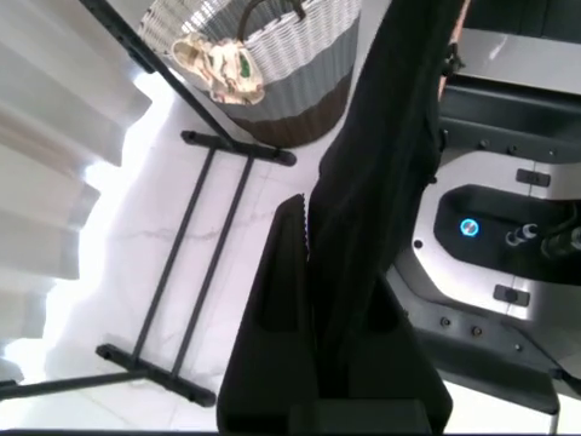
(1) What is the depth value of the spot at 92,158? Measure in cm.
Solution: 119.1 cm
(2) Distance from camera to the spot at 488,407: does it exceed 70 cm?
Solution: no
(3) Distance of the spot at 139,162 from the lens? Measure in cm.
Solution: 132.7 cm
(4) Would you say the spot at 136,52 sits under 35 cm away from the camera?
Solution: no
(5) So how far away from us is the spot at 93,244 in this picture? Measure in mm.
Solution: 1268 mm
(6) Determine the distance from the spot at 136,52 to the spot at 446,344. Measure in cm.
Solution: 78.2 cm
